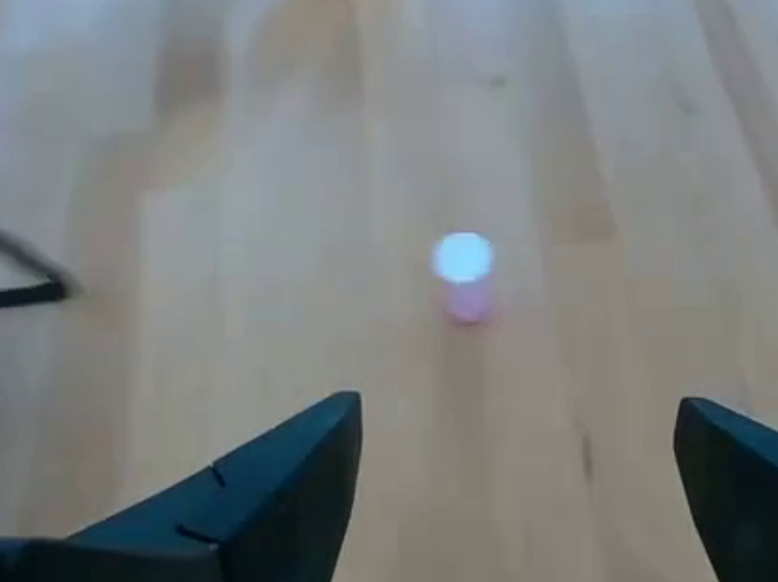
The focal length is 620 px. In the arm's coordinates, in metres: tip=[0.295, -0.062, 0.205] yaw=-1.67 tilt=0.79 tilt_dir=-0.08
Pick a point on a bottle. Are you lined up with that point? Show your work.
Bottle: at (463, 273)
Going straight down, the gripper lands at: (496, 547)
Offset right in the image ≈ -0.014 m
Offset up in the image ≈ 0.113 m
Image right, in the arm's axes = (cos(yaw), sin(yaw)) = (cos(-1.67), sin(-1.67)) = (-0.099, -0.995)
Image up, in the arm's axes = (-sin(yaw), cos(yaw)) = (0.995, -0.099)
Move = offset right × image right + offset up × image up = -0.014 × (-0.099, -0.995) + 0.113 × (0.995, -0.099) = (0.114, 0.003) m
Goal = tip + move = (0.295, -0.062) + (0.114, 0.003) = (0.409, -0.059) m
Length of the move = √(0.114² + 0.003²) = 0.114 m
Lined up (within 0.02 m)? 0.114 ≥ 0.02, so no
